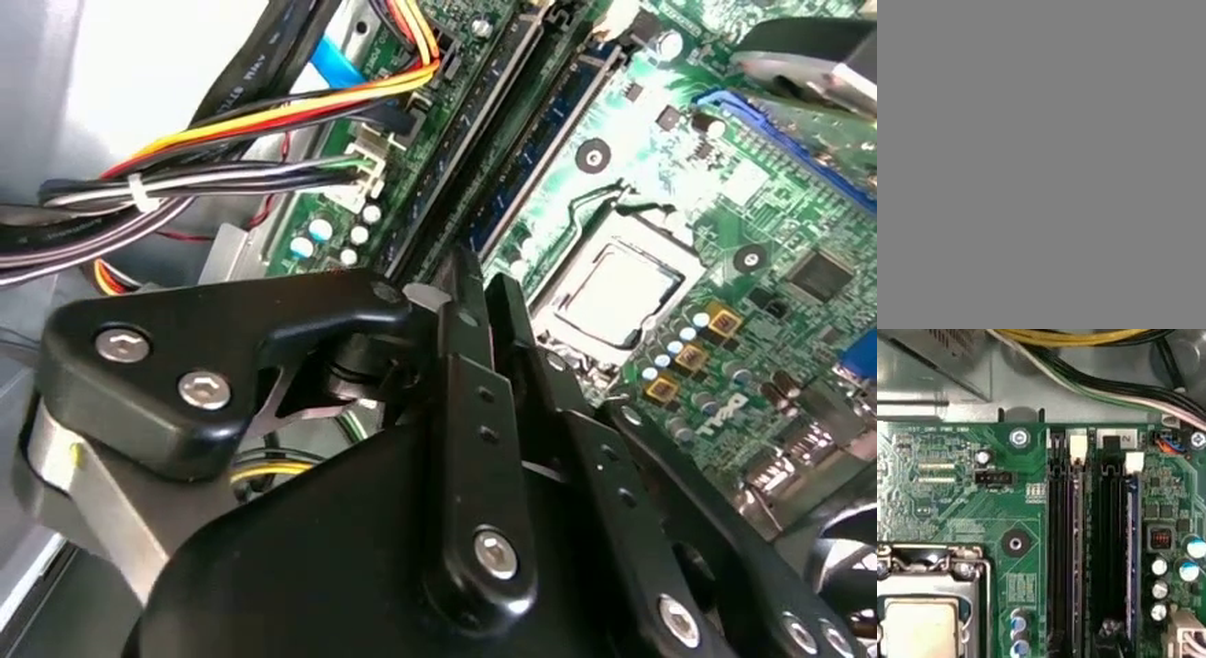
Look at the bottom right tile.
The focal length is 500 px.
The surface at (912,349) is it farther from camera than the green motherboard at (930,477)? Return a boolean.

false

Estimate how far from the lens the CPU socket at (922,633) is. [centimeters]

The depth is 20.5cm.

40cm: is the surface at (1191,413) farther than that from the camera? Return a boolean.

false

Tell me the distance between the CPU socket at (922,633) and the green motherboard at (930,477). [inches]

2.5in

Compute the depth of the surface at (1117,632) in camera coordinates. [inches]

7.4in from the camera.

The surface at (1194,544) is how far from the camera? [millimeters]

It's about 196mm away.

